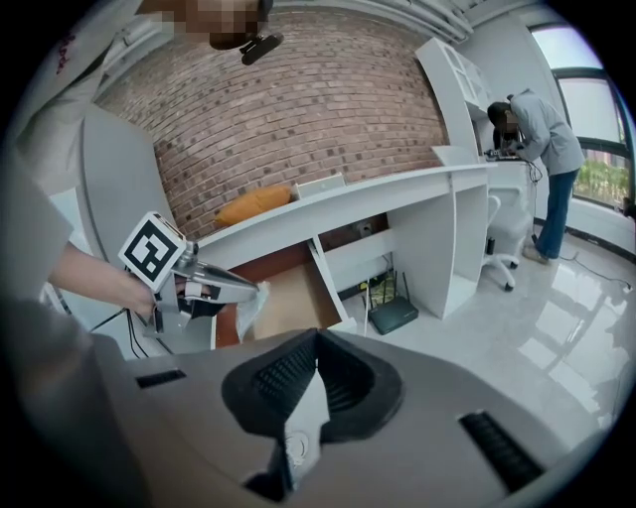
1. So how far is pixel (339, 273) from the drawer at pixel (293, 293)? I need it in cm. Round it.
That's roughly 56 cm.
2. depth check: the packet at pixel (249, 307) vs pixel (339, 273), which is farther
The more distant is pixel (339, 273).
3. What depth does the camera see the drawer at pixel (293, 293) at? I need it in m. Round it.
Depth: 0.43 m.
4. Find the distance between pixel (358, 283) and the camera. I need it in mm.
Somewhere near 1029 mm.
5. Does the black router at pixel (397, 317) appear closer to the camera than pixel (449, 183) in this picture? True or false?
false
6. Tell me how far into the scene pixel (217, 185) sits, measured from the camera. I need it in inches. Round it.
That's 27 in.
